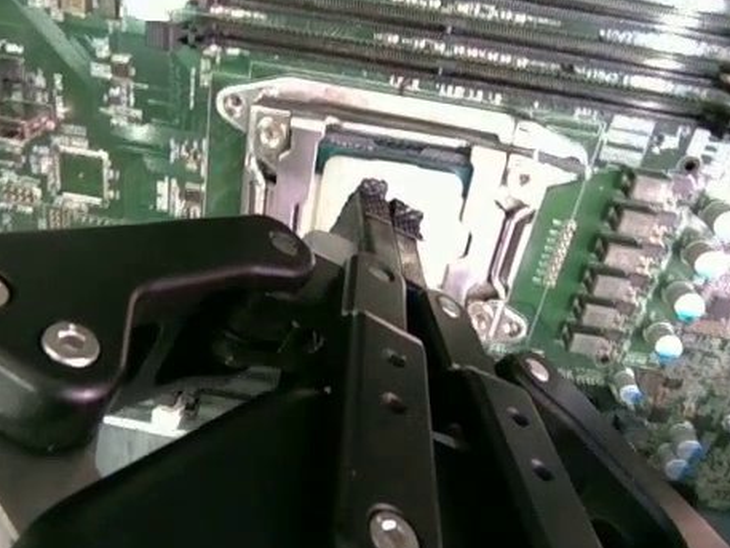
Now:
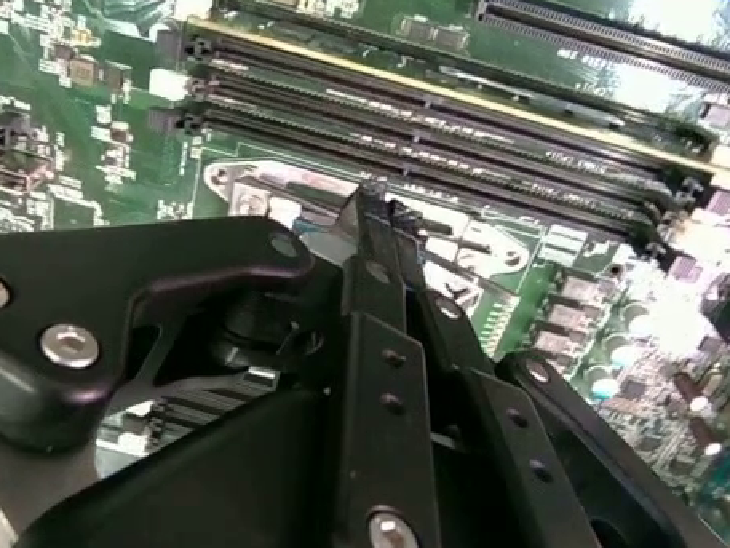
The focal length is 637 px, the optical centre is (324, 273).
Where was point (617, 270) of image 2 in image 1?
[692, 166]
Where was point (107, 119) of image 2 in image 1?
[106, 52]
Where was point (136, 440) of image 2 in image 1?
[167, 416]
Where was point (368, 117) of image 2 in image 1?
[393, 12]
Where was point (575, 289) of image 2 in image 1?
[647, 191]
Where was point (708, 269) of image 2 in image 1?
out of view
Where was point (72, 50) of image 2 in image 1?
out of view
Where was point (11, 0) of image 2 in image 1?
out of view
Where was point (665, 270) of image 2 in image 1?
out of view
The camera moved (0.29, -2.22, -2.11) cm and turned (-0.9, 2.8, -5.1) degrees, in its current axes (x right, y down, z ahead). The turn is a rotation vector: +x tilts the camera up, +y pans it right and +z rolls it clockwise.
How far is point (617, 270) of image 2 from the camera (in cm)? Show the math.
Same point in image 1: (692, 166)
Lens distortion: small
Corrected for the turn = (692, 166) rotated by (0.9, -2.8, 5.1) degrees = (661, 190)
Shift in y = 190 - 270 = -80 px
Pixels from centre = 190 - 273 = -83 px
Depth = (focal length * move down - pixels from centre * move ahead) / shift = (637 * (-2.22) - (-83) * (-2.11)) / (-80) = (-1414.14 - 175.13) / (-80) = -1589.27 / (-80) = 19.9 cm
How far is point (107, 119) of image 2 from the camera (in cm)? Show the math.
Same point in image 1: (106, 52)
Lens distortion: small
Corrected for the turn = (106, 52) rotated by (0.9, -2.8, 5.1) degrees = (91, 16)
Shift in y = 16 - 119 = -103 px
Pixels from centre = 16 - 273 = -257 px
Depth = (focal length * move down - pixels from centre * move ahead) / shift = (637 * (-2.22) - (-257) * (-2.11)) / (-103) = (-1414.14 - 542.27) / (-103) = -1956.41 / (-103) = 19.0 cm
